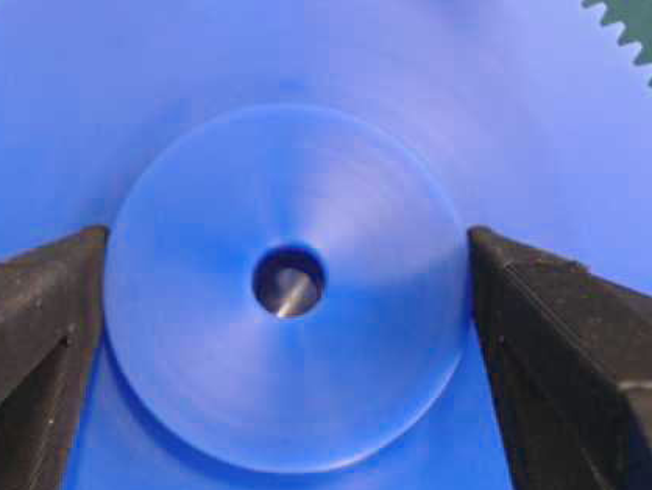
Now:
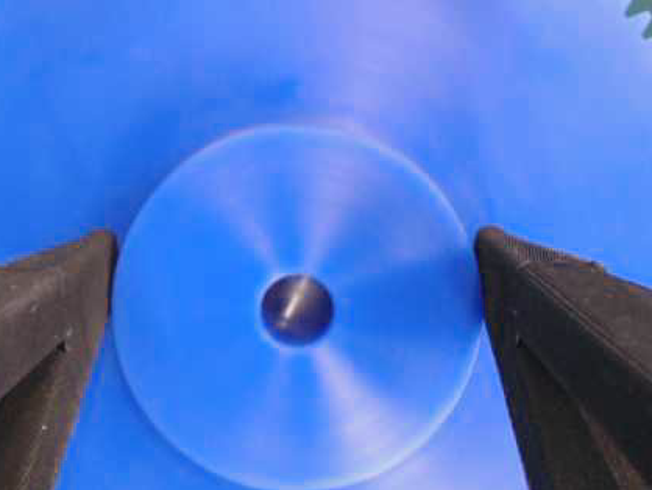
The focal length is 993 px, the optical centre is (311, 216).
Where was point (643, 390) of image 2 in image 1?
on the gripper
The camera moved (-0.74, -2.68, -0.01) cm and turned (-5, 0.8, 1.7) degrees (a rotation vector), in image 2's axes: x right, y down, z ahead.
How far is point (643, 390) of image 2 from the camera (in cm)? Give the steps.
Same point in image 1: it moves with the camera, so can't triangulate
Depth ≈ 9.4 cm
